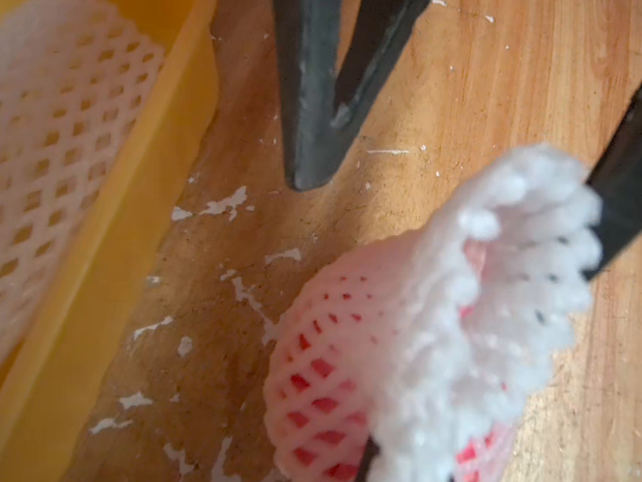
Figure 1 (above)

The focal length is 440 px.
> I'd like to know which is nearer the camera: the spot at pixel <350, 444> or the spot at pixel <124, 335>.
The spot at pixel <350, 444>.
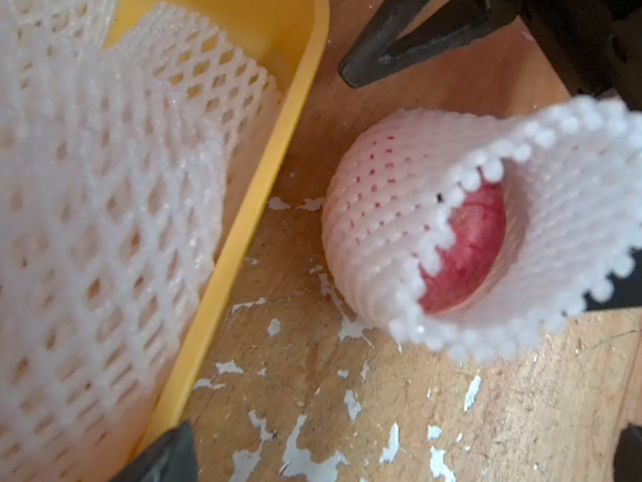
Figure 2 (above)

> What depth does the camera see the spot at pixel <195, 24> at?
Around 18.0cm.
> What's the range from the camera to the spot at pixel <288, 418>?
Around 18.5cm.
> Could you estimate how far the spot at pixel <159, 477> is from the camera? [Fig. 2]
Around 9.4cm.
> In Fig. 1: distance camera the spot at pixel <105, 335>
Around 19.0cm.
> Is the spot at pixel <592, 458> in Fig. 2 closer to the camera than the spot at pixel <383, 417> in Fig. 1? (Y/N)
N.
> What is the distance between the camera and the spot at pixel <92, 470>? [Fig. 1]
Around 19.9cm.
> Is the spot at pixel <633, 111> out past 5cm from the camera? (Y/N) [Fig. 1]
Y.
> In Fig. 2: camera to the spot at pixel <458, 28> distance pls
Around 16.1cm.
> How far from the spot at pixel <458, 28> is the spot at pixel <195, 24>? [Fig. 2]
Around 10.5cm.
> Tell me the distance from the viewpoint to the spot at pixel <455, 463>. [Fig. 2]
Around 18.1cm.
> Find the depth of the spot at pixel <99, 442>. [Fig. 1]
Around 20.2cm.
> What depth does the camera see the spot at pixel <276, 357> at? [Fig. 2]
Around 19.0cm.
